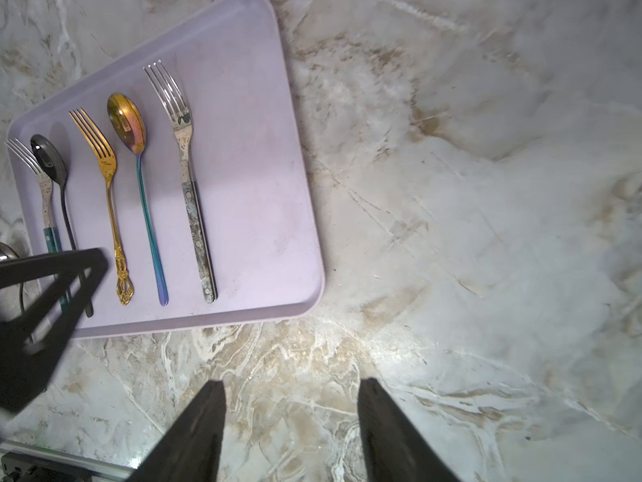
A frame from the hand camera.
1. Point 92,199 is how far from point 540,359?
[1] 23 cm
[2] 6 cm
[3] 46 cm
[4] 11 cm
[3]
2. From where the camera sits, does point 92,199 lie nearer than point 381,457?
[1] Yes
[2] No
[2]
3. I'd like the distance from the camera to point 40,195.
[1] 114 cm
[2] 16 cm
[3] 60 cm
[4] 31 cm
[4]
4. hey which is further back, point 92,391 or point 543,55
[1] point 92,391
[2] point 543,55
[1]
5. Check whether the distance from the camera to point 540,359 exceeds 9 cm.
[1] No
[2] Yes
[2]
6. Distance between point 30,425 and point 40,195 please
[1] 18 cm
[2] 120 cm
[3] 34 cm
[4] 64 cm
[3]
7. Say the depth of point 30,425.
[1] 16 cm
[2] 11 cm
[3] 38 cm
[4] 25 cm
[3]
